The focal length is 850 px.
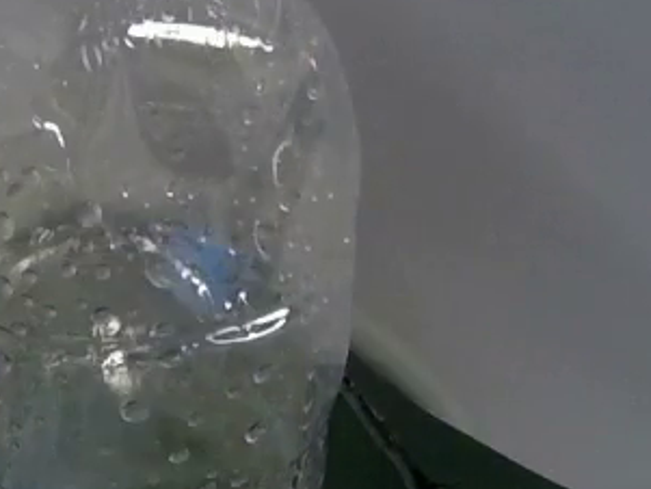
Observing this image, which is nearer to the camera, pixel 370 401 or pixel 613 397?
pixel 370 401

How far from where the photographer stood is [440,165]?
0.409m

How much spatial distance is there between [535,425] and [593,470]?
41 mm

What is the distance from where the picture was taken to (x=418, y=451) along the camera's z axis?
96 millimetres

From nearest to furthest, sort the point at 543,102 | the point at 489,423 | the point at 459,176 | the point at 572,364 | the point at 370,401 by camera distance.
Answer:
the point at 370,401 → the point at 543,102 → the point at 459,176 → the point at 572,364 → the point at 489,423

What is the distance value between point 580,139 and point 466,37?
2.59 inches

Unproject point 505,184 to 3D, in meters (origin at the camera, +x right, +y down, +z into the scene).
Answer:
(0.080, -0.027, 0.405)

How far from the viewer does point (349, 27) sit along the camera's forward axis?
1.257 feet

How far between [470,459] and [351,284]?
362 mm

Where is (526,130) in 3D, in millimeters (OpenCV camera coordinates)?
(86, -49, 389)

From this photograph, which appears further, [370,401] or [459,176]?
[459,176]

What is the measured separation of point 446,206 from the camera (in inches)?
16.51

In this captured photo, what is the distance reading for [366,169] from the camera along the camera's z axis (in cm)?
42.0

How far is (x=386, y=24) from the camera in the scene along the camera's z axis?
378 millimetres

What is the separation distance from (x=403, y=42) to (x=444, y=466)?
310 mm

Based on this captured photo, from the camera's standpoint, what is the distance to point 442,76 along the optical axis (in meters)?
0.385

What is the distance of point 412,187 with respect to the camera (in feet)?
1.373
